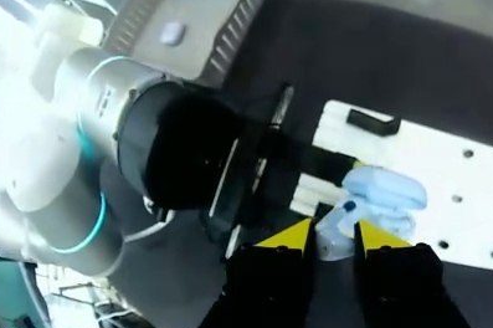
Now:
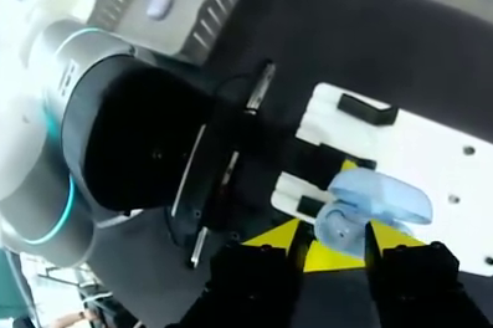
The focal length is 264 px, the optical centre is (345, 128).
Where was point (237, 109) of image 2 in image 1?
[265, 125]
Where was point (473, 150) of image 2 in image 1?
[472, 153]
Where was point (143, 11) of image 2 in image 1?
[157, 38]
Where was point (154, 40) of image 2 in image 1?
[172, 65]
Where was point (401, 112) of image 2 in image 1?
[404, 122]
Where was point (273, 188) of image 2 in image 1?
[292, 197]
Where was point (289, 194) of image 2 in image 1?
[306, 202]
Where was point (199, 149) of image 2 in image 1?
[233, 157]
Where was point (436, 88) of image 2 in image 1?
[435, 99]
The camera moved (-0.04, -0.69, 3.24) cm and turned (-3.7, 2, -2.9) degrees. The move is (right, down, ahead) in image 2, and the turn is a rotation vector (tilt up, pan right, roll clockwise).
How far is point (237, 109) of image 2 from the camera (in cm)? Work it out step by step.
In image 1: (265, 125)
Lens distortion: too large to triangulate
Estimated depth ≈ 13.5 cm
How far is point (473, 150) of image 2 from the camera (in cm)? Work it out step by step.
In image 1: (472, 153)
Lens distortion: too large to triangulate
Estimated depth ≈ 28.8 cm
